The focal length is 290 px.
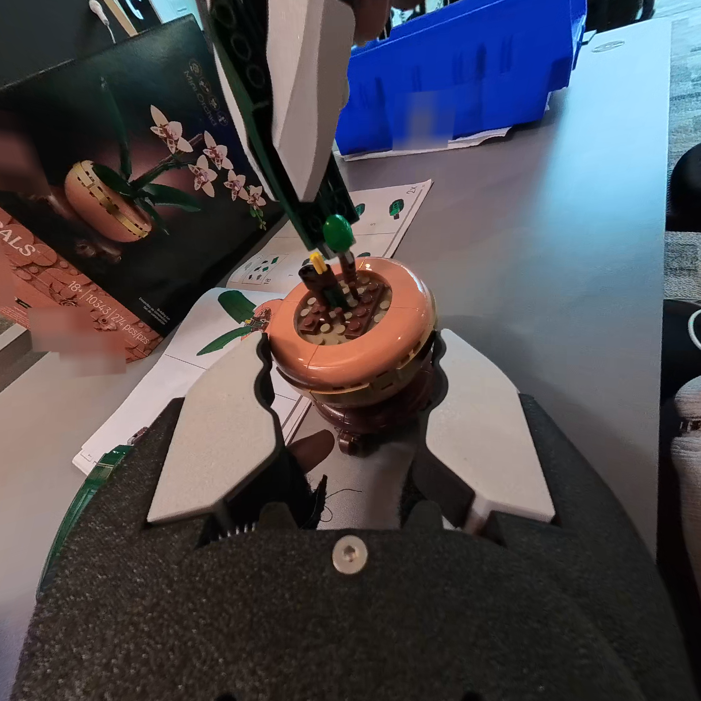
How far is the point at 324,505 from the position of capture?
0.507ft

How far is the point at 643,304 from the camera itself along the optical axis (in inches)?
6.57

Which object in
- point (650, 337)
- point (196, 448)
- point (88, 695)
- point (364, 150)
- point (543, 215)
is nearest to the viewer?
point (88, 695)

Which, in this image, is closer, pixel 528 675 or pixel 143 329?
pixel 528 675

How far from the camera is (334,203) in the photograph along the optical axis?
134 mm

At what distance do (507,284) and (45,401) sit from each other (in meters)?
0.45

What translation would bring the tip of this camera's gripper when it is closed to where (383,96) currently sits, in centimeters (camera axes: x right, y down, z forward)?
(4.1, -30.5, 21.8)

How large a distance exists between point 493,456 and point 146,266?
0.33 meters

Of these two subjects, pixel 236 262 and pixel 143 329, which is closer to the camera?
pixel 143 329

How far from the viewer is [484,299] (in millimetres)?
205

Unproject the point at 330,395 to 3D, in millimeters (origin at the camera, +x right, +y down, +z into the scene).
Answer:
(-8, 19, 123)

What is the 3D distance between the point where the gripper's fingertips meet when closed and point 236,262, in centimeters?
27.4

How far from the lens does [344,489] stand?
15.6cm

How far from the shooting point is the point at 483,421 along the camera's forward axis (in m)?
0.08

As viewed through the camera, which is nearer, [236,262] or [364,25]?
[364,25]

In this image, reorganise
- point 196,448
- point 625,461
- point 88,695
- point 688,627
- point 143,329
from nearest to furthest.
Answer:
point 88,695, point 196,448, point 688,627, point 625,461, point 143,329

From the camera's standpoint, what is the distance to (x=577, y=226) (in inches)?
8.66

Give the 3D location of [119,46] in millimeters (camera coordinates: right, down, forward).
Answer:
(-182, -239, 232)

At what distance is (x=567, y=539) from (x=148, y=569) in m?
0.08

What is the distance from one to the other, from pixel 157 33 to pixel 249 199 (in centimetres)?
14.3

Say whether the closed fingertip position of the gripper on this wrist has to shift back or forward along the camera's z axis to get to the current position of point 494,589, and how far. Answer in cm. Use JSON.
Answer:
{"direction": "back", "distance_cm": 9.9}

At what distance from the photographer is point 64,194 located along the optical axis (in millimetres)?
223

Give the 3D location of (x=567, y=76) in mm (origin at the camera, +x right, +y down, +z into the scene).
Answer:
(212, -267, 287)

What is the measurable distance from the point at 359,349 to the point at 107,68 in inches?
12.29

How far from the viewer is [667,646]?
4.3 cm

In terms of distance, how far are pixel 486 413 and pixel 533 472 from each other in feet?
0.06

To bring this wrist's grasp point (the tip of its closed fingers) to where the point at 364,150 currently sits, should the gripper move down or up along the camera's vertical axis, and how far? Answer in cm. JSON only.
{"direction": "up", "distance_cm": 28.6}
